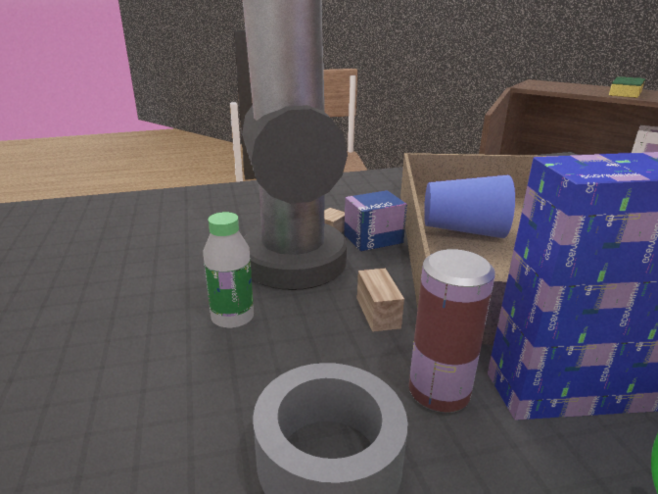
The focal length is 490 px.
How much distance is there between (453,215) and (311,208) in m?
0.212

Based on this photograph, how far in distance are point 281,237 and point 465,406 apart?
279 millimetres

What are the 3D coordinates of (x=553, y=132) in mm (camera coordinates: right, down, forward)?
(770, -394, 1761)

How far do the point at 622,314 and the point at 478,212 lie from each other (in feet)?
1.003

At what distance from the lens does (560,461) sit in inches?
15.37

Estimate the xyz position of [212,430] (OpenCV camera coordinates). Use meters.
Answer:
(-0.097, 0.153, 0.403)

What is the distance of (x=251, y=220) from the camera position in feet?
2.532

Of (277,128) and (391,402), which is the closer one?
(391,402)

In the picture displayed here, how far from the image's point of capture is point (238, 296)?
1.678 ft

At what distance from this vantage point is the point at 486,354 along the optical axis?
1.636 feet

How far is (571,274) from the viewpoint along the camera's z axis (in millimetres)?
360

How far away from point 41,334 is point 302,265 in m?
0.295

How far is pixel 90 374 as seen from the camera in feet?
1.495

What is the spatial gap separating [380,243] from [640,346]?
34.6 centimetres

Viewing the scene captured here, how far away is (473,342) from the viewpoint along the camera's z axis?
1.291 ft

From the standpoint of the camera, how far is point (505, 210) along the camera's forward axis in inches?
26.19

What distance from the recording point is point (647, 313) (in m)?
0.385

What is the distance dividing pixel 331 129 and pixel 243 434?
0.312 m

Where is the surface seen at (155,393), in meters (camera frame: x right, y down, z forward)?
(-0.159, 0.133, 0.437)
